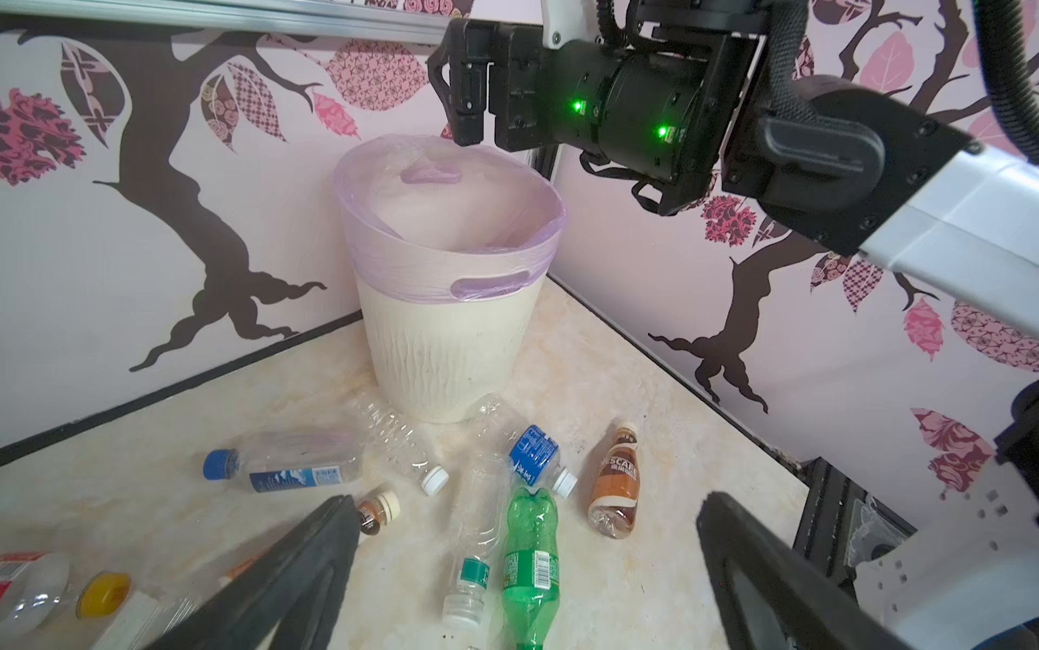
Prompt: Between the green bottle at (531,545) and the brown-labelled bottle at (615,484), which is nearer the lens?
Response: the green bottle

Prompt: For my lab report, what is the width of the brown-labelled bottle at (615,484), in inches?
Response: around 2.3 inches

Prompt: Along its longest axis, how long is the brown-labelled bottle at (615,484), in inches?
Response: around 6.3 inches

